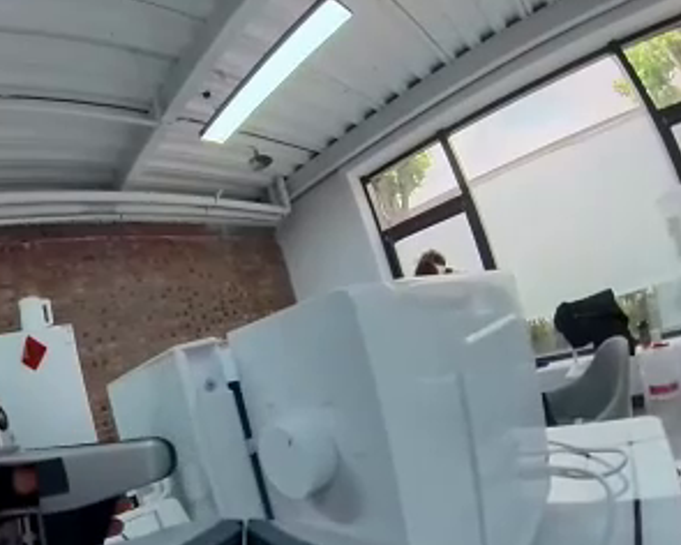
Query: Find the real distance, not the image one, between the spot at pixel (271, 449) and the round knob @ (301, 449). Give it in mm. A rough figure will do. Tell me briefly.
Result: About 19 millimeters apart.
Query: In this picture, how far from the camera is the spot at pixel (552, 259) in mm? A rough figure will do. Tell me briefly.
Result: Somewhere near 2778 millimeters.
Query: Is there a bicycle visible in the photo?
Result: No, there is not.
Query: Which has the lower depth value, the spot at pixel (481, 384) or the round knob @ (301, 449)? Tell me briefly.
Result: Pretty sure it's the round knob @ (301, 449).
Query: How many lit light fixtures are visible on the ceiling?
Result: There is one lit light fixture on the ceiling.
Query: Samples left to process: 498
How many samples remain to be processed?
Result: There are 498 samples left to process.
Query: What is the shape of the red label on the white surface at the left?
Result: The red label is diamond-shaped.
